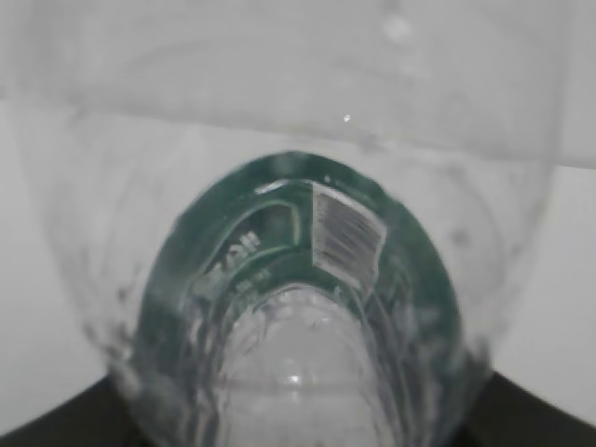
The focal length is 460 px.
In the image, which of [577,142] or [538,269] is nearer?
[538,269]

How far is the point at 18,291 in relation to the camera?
9.93 inches

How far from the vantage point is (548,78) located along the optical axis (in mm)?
368

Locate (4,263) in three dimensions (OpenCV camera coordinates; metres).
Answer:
(-0.171, 0.032, 0.266)

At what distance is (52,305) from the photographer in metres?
0.247

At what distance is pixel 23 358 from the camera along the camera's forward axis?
22.2 cm

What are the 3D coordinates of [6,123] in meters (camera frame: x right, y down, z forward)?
(-0.239, -0.068, 0.374)

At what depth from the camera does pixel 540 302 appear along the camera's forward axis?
10.64 inches

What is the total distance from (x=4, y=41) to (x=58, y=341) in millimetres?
278

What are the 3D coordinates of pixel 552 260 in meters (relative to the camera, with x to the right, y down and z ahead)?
(0.163, 0.034, 0.298)

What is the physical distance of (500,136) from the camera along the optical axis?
0.377 meters

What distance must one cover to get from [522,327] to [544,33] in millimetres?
232

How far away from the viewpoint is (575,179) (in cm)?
37.0

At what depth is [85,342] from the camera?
23.3 cm

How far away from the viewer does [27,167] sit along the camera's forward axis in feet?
1.098

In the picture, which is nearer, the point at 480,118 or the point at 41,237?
the point at 41,237

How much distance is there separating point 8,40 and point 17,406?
0.305m

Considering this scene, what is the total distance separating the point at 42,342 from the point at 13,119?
225 mm

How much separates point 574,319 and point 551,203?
11.1 centimetres
